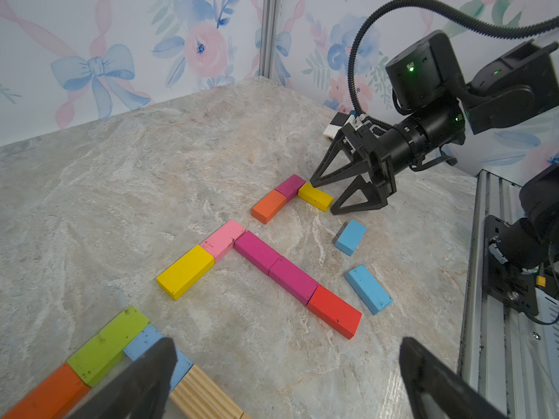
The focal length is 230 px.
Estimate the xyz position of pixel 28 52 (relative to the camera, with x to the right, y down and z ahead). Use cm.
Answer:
(-39.7, -23.4, 39.2)

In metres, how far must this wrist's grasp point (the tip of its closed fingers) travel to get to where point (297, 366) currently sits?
0.182

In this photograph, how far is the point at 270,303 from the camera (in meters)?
0.284

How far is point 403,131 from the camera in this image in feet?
1.019

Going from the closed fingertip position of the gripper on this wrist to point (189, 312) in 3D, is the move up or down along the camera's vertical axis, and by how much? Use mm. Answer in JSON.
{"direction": "down", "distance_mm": 57}

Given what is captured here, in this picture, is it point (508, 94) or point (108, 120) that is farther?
point (108, 120)

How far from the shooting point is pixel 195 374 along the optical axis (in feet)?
0.710

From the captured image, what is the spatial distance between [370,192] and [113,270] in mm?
372

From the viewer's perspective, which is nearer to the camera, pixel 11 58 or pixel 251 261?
pixel 251 261

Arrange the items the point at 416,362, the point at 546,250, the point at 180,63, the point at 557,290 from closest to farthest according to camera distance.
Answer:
the point at 416,362 → the point at 546,250 → the point at 557,290 → the point at 180,63

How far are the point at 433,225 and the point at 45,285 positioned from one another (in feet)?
1.851

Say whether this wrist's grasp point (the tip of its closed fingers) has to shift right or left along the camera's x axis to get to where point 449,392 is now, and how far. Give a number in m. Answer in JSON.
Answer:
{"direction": "right", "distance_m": 0.044}

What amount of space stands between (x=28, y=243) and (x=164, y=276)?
0.570 ft

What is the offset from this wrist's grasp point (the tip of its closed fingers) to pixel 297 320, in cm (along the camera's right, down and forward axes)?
(1.7, 7.1, 18.1)

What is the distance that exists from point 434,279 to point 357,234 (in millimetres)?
128

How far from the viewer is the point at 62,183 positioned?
364mm

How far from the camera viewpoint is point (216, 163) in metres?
0.450

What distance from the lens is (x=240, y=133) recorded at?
53.1 cm

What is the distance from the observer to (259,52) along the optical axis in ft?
2.531

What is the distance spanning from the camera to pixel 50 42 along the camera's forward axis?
1.327 ft

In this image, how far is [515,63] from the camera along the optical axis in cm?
24.6

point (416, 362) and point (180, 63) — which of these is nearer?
point (416, 362)

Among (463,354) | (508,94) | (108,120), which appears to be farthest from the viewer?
(108,120)

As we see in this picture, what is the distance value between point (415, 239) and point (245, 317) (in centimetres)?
30.6

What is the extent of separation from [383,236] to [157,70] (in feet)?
1.941

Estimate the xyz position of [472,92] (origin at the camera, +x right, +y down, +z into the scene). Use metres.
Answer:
(0.236, -0.133, 0.279)

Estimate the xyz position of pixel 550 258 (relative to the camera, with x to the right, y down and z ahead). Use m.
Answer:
(0.388, 0.065, 0.319)
